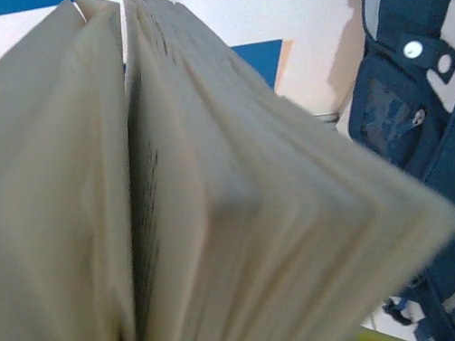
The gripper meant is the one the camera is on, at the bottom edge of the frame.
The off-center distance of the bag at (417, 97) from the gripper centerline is 20.5 centimeters to the right.
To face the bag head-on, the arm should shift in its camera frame up.
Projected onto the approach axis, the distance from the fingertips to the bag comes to 27.2 centimeters.
